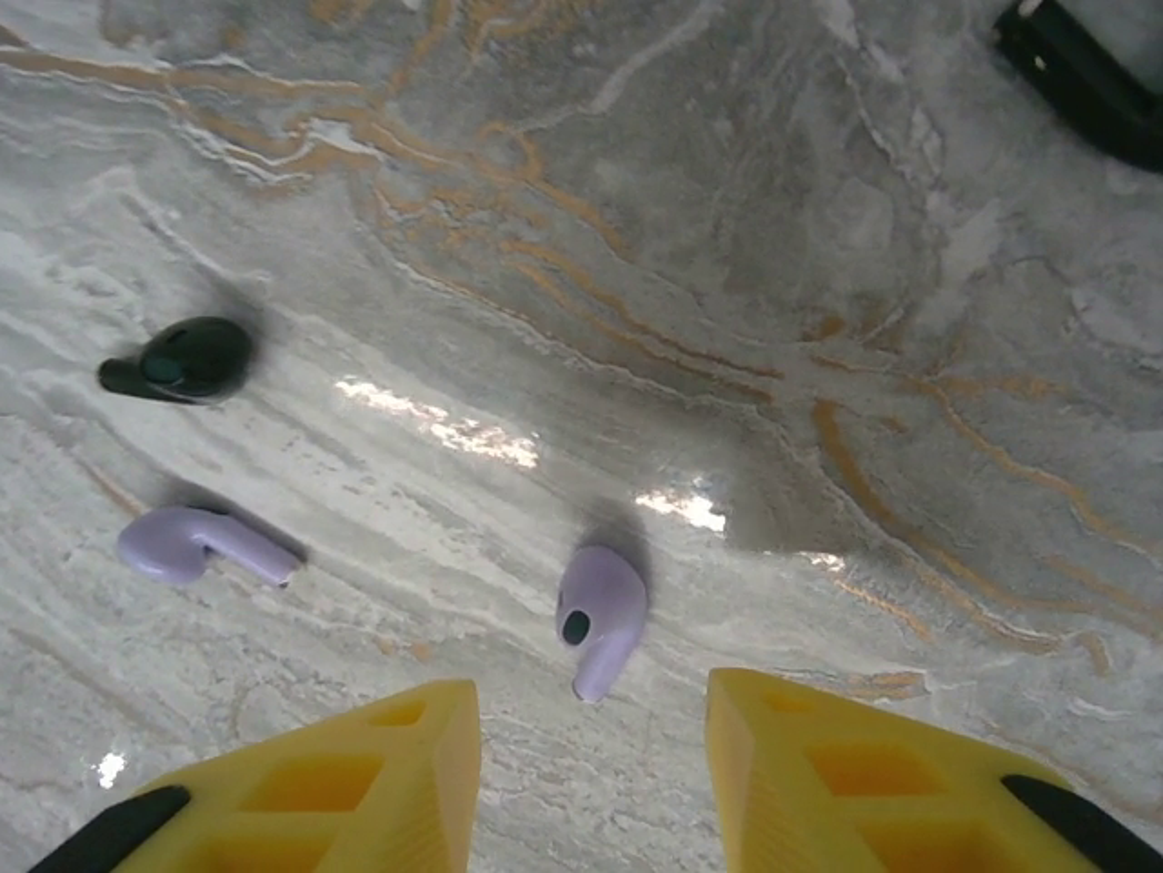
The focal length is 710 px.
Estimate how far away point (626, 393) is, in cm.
10.5
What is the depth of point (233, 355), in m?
0.111
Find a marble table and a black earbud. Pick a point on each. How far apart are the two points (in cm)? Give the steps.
Marble table: at (727, 219), depth ~ 9.2 cm
Black earbud: at (182, 361), depth ~ 10.4 cm
Offset in the image plane ~ 8.0 cm
Depth offset = 10.4 - 9.2 = 1.2 cm
Distance = sqrt(offset in the image plane**2 + depth offset**2) = sqrt(8.0**2 + 1.2**2) = 8.1 cm
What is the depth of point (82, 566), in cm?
14.8
